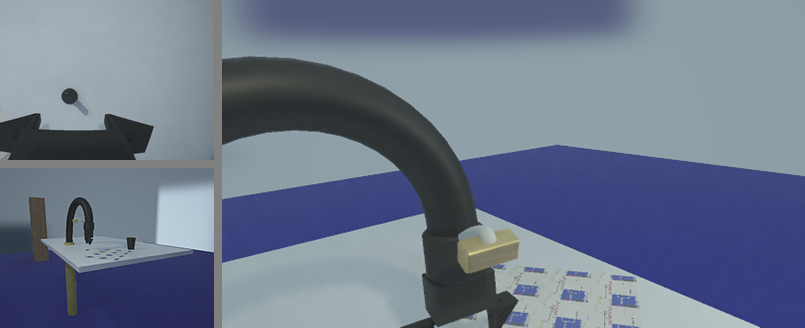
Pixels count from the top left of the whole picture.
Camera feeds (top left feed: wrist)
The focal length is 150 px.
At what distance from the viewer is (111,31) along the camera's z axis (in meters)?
0.183

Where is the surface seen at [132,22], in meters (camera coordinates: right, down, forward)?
(0.035, -0.073, 0.186)

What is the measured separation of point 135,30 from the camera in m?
0.189

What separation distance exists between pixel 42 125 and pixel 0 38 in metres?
0.136

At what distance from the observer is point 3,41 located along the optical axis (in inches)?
6.19

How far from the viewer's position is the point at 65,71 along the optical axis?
0.185 meters

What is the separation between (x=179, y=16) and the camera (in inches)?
7.77

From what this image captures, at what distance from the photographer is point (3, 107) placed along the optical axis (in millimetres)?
179

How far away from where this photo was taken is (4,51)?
161mm

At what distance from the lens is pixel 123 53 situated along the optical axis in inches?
7.64

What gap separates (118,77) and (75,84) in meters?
0.056

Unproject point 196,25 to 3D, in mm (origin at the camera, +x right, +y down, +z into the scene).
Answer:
(148, -84, 207)
